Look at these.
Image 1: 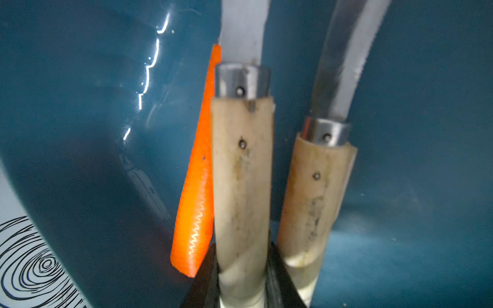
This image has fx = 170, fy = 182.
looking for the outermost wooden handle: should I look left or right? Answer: right
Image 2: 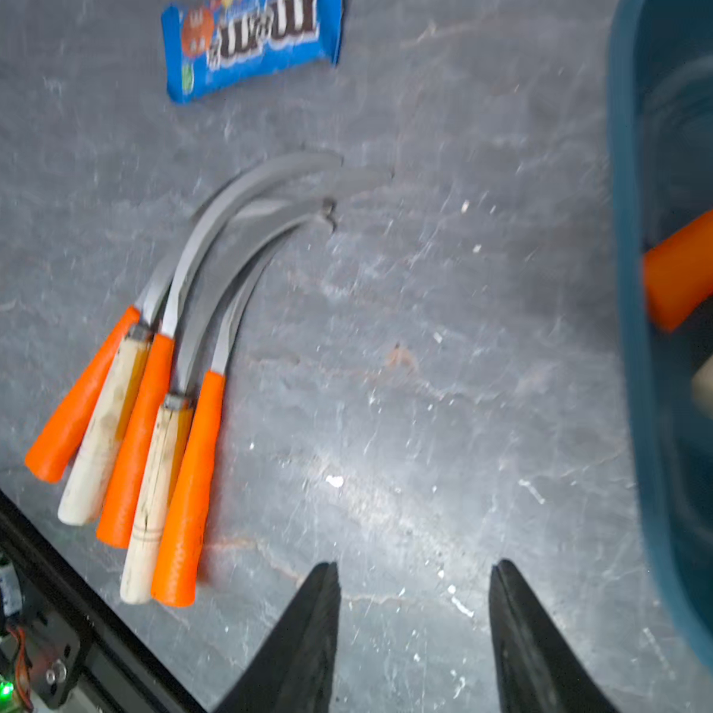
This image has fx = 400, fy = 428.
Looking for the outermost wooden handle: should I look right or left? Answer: left
